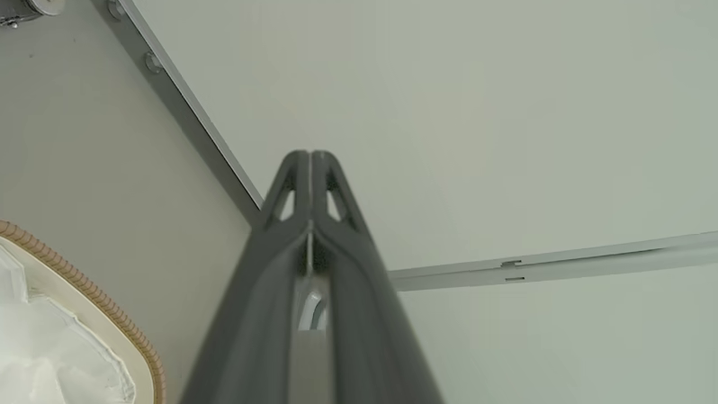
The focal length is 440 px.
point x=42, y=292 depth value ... 37 cm.
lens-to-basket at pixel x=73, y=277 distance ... 36 cm.
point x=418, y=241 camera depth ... 87 cm.
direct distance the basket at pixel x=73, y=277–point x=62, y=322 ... 6 cm.
